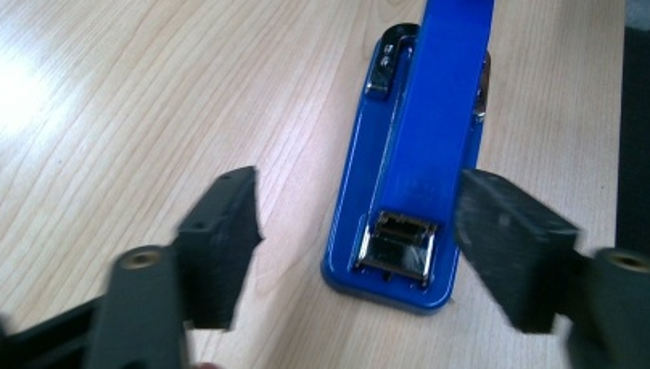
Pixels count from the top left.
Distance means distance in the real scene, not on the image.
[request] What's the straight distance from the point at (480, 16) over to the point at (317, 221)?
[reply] 10.0 cm.
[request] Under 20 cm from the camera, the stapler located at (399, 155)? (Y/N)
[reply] Y.
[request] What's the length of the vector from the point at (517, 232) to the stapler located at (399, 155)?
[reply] 5.9 cm.
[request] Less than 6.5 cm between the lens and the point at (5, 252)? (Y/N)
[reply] N.
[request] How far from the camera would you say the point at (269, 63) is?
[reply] 18.3 cm.
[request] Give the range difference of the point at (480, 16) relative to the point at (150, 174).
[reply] -2.4 cm.
